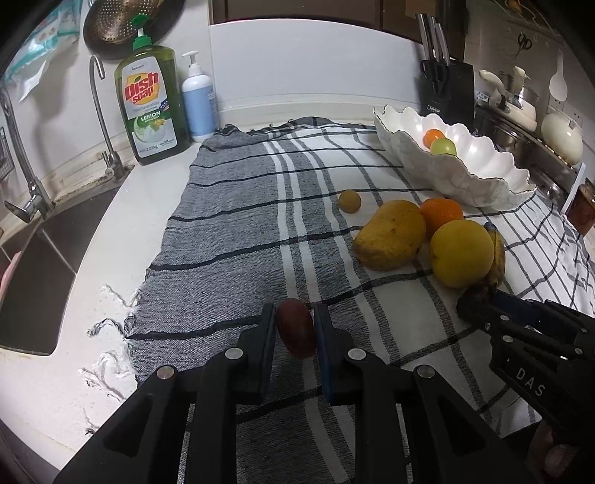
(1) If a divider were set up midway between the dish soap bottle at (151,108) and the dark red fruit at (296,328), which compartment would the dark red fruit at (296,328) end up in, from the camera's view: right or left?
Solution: right
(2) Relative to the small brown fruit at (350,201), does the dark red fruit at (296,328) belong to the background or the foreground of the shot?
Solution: the foreground
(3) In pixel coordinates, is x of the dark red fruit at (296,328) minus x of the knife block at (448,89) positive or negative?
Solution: negative
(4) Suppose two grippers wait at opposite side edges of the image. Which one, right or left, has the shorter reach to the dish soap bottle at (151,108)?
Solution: left
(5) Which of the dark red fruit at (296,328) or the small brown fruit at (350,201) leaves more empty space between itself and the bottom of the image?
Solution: the small brown fruit
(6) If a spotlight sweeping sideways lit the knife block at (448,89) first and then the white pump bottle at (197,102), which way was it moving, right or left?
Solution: left
